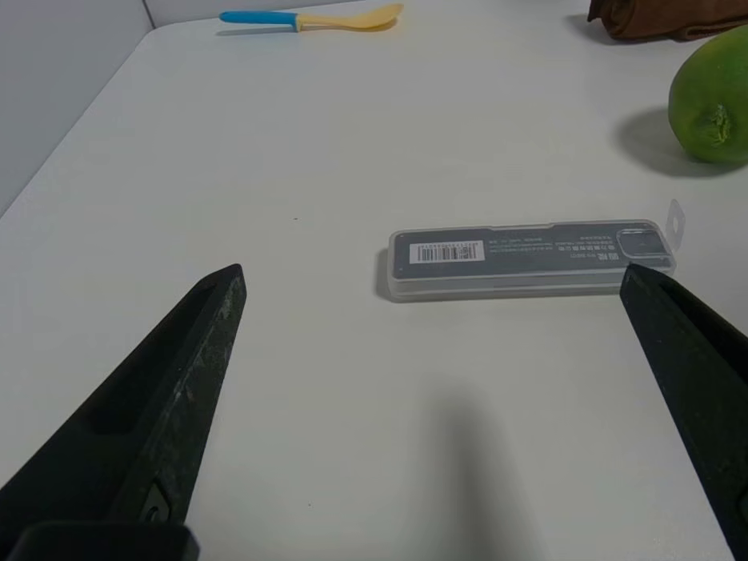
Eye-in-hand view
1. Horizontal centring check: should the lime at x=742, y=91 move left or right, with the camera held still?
left
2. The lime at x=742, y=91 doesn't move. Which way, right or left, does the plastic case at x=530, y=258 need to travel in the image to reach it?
right
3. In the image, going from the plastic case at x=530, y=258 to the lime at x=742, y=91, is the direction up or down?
up
